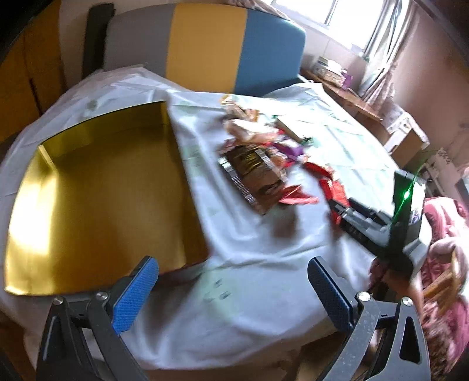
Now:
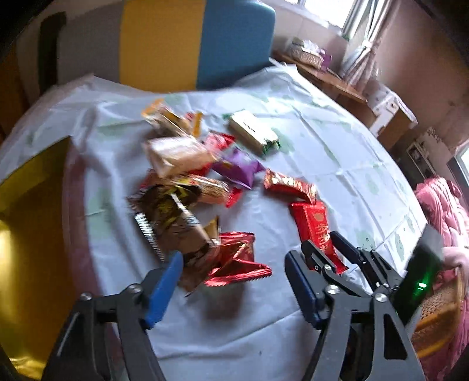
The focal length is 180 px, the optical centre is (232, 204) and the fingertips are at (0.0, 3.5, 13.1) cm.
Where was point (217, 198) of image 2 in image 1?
[278, 161]
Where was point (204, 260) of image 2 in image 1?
[277, 190]
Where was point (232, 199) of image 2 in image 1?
[286, 165]
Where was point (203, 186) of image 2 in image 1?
[270, 153]
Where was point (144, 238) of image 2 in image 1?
[230, 179]
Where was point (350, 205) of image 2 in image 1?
[361, 190]
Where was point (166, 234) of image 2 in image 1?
[251, 173]
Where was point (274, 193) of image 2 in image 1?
[309, 169]
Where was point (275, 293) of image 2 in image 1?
[316, 228]
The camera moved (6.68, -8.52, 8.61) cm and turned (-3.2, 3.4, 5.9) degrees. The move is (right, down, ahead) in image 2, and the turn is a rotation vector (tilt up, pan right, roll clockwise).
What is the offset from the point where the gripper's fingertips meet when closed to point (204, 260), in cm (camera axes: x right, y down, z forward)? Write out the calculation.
Match in image 1: (277, 190)
Lens distortion: small
With the camera's turn undone = (277, 190) rotated by (3.2, -3.4, -5.9) degrees = (264, 176)
Disparity in y = 176 - 260 = -84 px
Pixels from centre = 176 - 204 = -28 px
Depth = (focal length * move down - pixels from centre * move ahead) / disparity = (180 * (-8.52) - (-28) * 8.61) / (-84) = (-1533.6 - (-241.08)) / (-84) = -1292.52 / (-84) = 15.4 cm
Right of the camera: about -2.5 cm
Down from the camera: about 5.0 cm
From the fingertips = (right, down, depth) - fingertips = (-2.5, 5.0, 15.4) - (0.0, 3.5, 13.1) = (-2.5, 1.5, 2.3) cm
Would closing now pinch that exact spot? no
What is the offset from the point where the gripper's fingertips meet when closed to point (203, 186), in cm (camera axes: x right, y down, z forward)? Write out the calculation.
Match in image 1: (270, 153)
Lens distortion: small
With the camera's turn undone = (270, 153) rotated by (3.2, -3.4, -5.9) degrees = (254, 139)
Disparity in x = 254 - 203 = 51 px
Pixels from centre = 254 - 232 = 22 px
Depth = (focal length * move right - pixels from centre * move ahead) / disparity = (180 * 6.68 - 22 * 8.61) / 51 = (1202.4 - 189.42) / 51 = 1012.98 / 51 = 19.9 cm
Right of the camera = (x - centre x) * depth / focal length = (203 - 232) * 19.9 / 180 = -3.2 cm
Down from the camera = (y - centre y) * depth / focal length = (186 - 204) * 19.9 / 180 = -2.0 cm
From the fingertips = (right, down, depth) - fingertips = (-3.2, -2.0, 19.9) - (0.0, 3.5, 13.1) = (-3.2, -5.5, 6.8) cm
Would closing now pinch that exact spot? no
